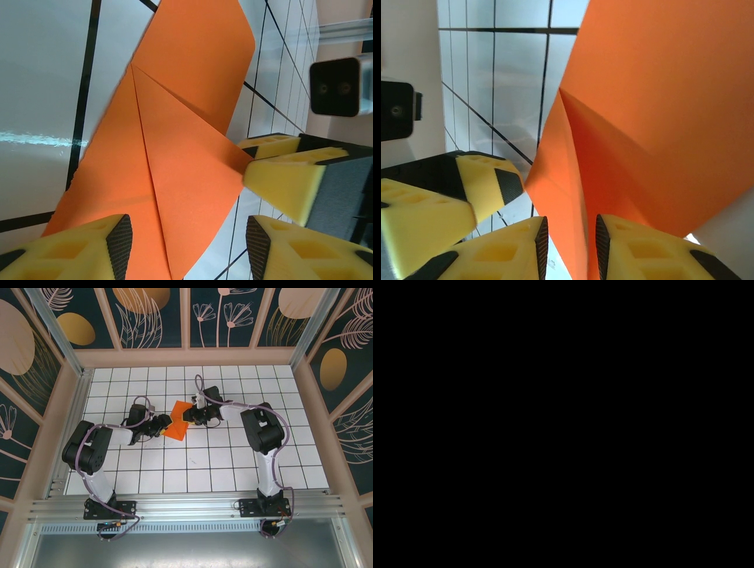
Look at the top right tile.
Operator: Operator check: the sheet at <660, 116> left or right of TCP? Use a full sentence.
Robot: In the photo, the sheet at <660, 116> is found to the right of the gripper.
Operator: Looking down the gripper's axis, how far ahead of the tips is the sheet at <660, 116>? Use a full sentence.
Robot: The axial distance from the jaws to the sheet at <660, 116> is 20mm.
